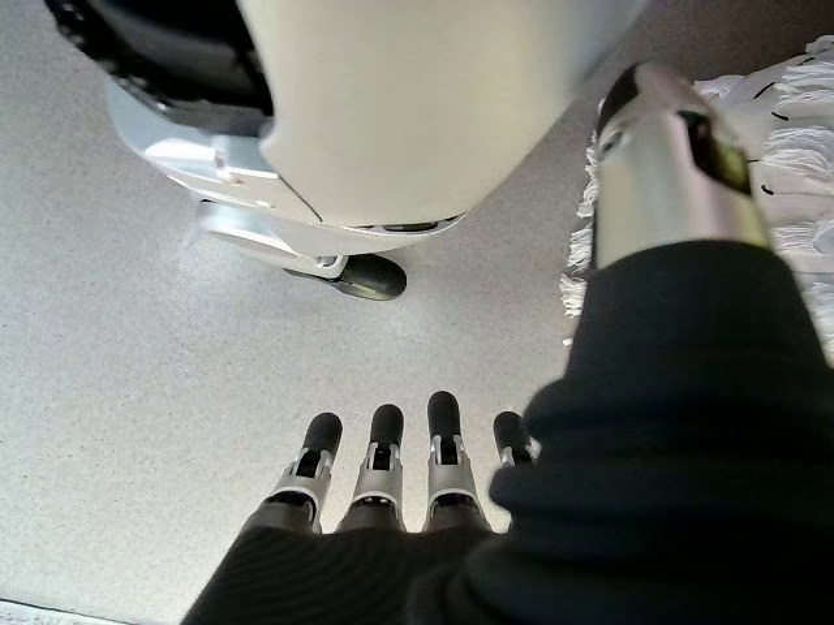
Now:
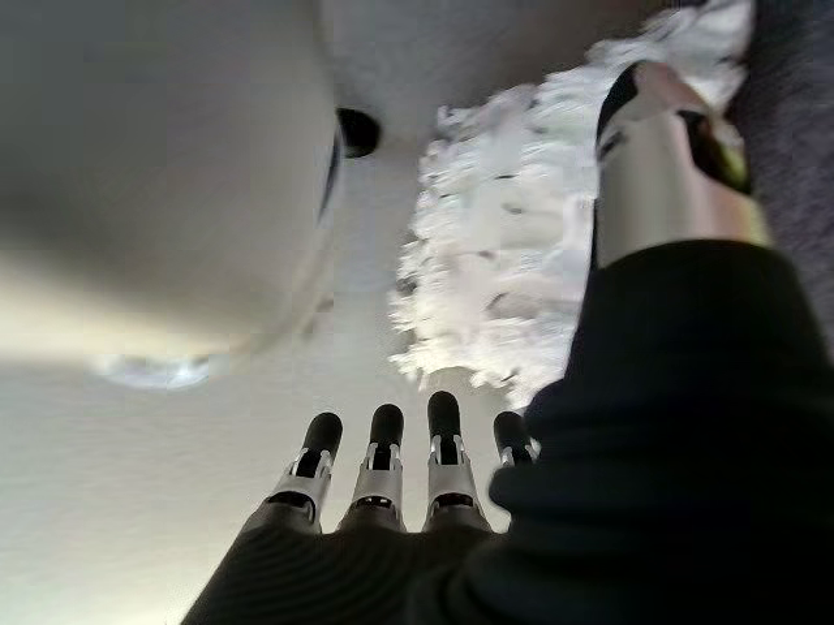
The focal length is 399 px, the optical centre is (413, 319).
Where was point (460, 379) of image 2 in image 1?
hidden
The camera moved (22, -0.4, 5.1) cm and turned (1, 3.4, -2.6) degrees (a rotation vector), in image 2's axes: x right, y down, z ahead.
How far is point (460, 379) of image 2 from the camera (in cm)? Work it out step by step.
Match in image 1: hidden, so can't triangulate
Depth ~ 56.4 cm
